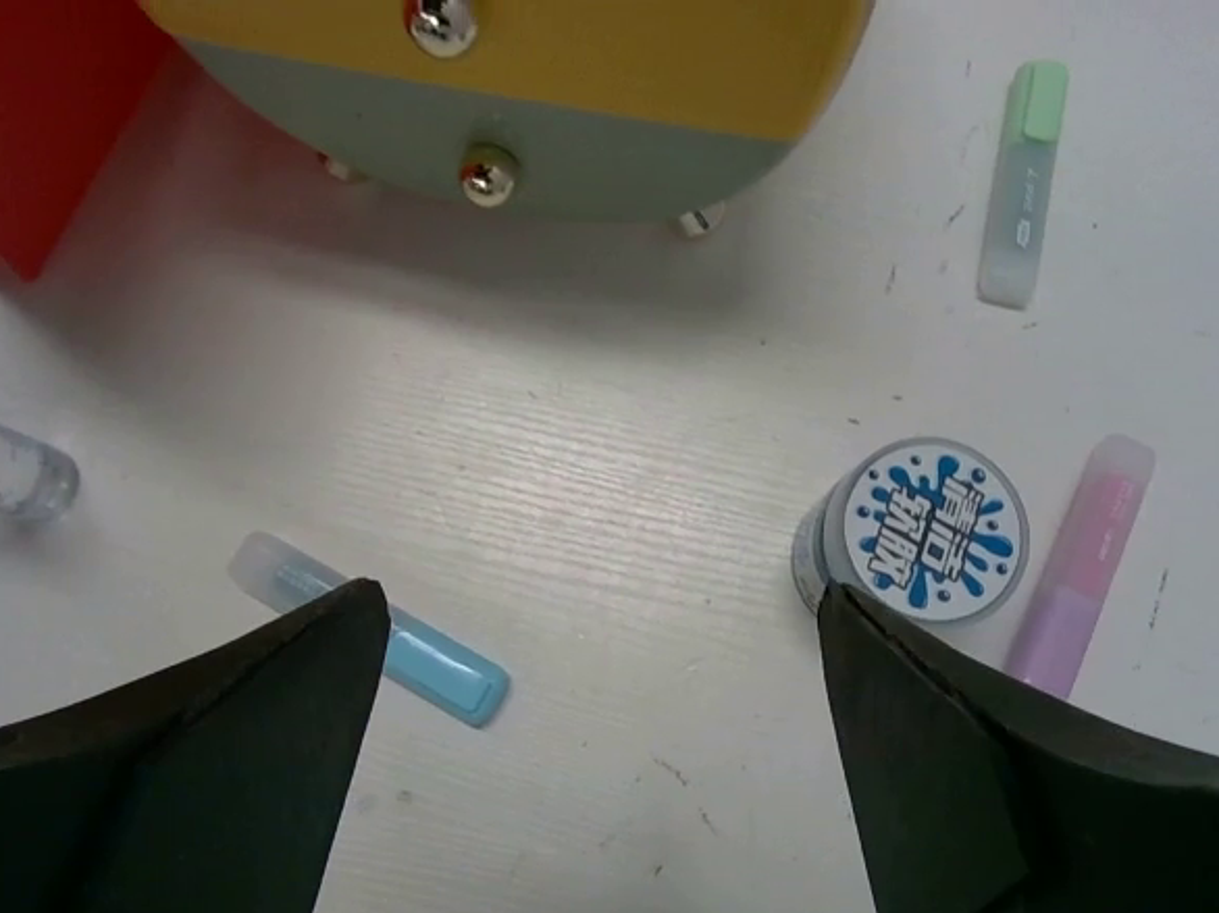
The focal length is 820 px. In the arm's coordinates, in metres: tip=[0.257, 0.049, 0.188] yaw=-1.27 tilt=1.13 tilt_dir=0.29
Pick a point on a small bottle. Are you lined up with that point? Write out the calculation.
Small bottle: at (23, 479)
Spot straight below the gripper: (618, 663)
Offset right in the picture ≈ -0.228 m
Offset up in the picture ≈ 0.065 m
Picture right, in the arm's axes = (cos(yaw), sin(yaw)) = (cos(-1.27), sin(-1.27)) = (0.296, -0.955)
Picture up, in the arm's axes = (-sin(yaw), cos(yaw)) = (0.955, 0.296)
Move = offset right × picture right + offset up × picture up = -0.228 × (0.296, -0.955) + 0.065 × (0.955, 0.296) = (-0.005, 0.237) m
Goal = tip + move = (0.257, 0.049) + (-0.005, 0.237) = (0.252, 0.286) m
Distance to move = √((-0.005)² + 0.237²) = 0.237 m
Lined up (within 0.02 m)? 0.237 ≥ 0.02, so no
